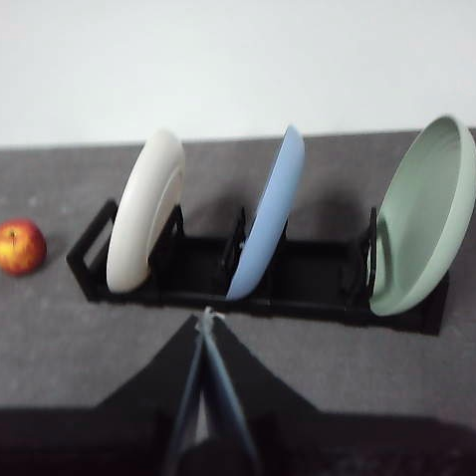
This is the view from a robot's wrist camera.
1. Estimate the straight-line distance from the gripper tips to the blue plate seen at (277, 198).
From the end effector fingertips to the blue plate seen at (277, 198) it is 10.4 inches.
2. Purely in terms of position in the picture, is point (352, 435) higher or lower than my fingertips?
In the picture, point (352, 435) appears lower than the fingertips.
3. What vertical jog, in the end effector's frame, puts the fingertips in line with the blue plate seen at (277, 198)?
The up/down move of the end effector in its own frame that lines it up with the blue plate seen at (277, 198) is 1.4 inches down.
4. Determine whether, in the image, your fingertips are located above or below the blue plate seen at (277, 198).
In the image, the fingertips are below the blue plate seen at (277, 198).
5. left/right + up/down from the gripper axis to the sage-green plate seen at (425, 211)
To line the gripper up with the sage-green plate seen at (425, 211) in its own frame, it should move 8.5 inches right and 2.6 inches down.
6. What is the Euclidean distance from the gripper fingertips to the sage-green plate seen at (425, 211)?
The separation between the fingertips and the sage-green plate seen at (425, 211) measures 15.2 inches.
